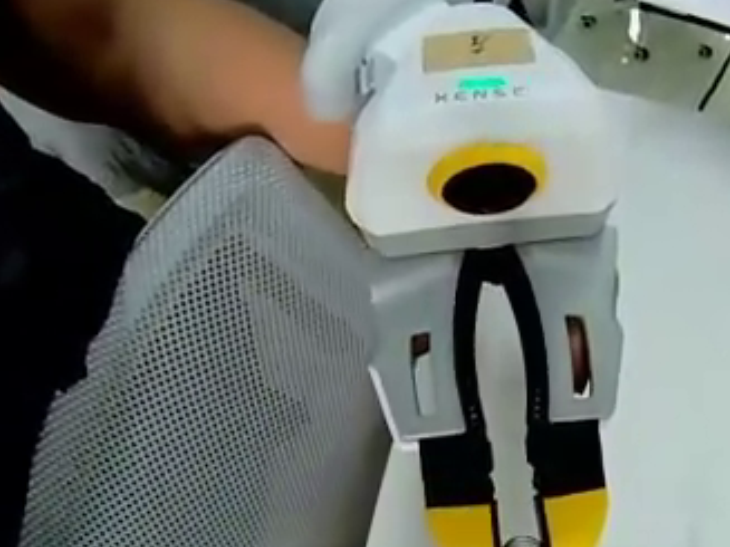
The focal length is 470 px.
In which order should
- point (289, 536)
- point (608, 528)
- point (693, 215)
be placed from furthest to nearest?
point (693, 215) > point (289, 536) > point (608, 528)

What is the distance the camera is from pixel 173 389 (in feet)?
0.731

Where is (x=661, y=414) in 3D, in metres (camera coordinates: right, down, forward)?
(0.184, 0.085, 0.243)

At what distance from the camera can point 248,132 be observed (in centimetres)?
23.1

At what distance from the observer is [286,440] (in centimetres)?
28.3

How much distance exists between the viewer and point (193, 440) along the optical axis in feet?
0.764

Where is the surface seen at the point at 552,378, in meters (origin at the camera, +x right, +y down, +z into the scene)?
(0.059, 0.033, 0.137)

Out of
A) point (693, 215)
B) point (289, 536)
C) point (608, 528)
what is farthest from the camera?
point (693, 215)

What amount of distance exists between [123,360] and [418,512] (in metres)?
0.189

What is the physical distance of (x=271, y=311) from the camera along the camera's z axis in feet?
0.856

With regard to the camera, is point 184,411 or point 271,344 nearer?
point 184,411

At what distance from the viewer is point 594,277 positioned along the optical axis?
140mm

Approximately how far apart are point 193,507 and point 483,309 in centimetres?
22.8

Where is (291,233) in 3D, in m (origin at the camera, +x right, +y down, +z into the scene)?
(-0.040, -0.022, 0.254)

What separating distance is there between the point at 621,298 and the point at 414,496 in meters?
0.197

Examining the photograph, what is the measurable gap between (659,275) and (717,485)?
15.9 cm

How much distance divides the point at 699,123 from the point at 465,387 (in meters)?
0.416

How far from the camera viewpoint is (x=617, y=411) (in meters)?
0.253

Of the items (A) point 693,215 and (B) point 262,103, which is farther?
(A) point 693,215

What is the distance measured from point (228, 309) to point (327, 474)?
0.460 feet

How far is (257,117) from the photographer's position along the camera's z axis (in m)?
0.225

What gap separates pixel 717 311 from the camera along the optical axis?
267 millimetres

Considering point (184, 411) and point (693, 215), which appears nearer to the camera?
point (184, 411)
